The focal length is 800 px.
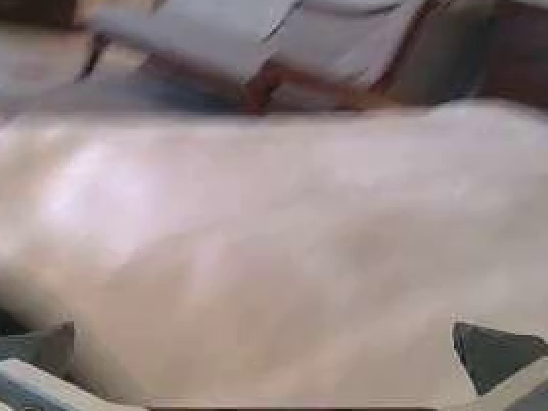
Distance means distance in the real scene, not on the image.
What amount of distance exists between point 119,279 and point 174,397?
9.7 centimetres

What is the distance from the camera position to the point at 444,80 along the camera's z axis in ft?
10.885

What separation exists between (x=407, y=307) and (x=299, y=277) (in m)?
0.069

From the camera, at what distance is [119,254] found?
1.453 feet

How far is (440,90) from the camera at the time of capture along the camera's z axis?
3.336 metres

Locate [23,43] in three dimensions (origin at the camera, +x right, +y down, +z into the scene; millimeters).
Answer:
(-1416, -914, 4403)

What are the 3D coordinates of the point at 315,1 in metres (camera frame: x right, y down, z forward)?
(0.208, -1.033, 3.997)

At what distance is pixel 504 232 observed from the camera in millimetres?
680

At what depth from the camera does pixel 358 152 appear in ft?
2.817

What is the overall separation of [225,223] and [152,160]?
0.155 m

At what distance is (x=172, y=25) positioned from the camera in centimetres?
382.6

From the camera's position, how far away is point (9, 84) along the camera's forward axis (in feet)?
11.353

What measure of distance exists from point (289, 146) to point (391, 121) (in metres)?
0.363

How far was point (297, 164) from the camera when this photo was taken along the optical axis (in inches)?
28.72

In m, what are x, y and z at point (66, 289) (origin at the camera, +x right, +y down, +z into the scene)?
(-0.101, 0.040, 0.386)

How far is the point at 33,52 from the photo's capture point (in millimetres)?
4215
